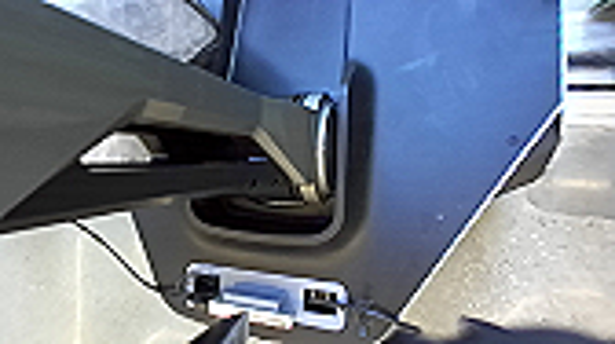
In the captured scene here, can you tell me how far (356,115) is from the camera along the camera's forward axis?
0.401 m

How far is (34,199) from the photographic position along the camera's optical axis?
123 mm

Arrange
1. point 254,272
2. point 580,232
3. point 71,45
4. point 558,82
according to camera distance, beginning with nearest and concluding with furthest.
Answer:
point 71,45 < point 558,82 < point 254,272 < point 580,232

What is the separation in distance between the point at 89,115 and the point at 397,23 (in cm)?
36.4

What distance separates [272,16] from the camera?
471mm

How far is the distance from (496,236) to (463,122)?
1.161 feet

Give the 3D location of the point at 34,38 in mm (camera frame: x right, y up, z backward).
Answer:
(-91, 45, -110)

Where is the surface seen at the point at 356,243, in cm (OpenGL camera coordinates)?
(6.0, -8.6, -39.6)

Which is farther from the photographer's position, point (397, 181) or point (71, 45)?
point (397, 181)

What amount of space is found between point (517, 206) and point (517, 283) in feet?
0.465

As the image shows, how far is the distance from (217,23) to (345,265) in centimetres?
38.9

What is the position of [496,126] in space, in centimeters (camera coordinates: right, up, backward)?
(20.6, 5.0, -36.0)

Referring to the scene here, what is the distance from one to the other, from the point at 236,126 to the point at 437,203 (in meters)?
0.250

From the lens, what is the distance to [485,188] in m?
0.361

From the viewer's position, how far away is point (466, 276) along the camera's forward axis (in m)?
0.630

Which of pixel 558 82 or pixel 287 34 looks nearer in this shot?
pixel 558 82

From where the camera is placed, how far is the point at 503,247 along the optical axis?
24.24 inches

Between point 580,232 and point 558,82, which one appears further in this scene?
point 580,232

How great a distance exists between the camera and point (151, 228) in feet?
1.656

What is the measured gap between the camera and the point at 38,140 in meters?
0.113

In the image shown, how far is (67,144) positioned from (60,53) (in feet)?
0.107

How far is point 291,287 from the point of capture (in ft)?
1.368

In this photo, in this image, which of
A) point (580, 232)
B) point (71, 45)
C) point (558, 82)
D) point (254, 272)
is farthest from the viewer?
point (580, 232)
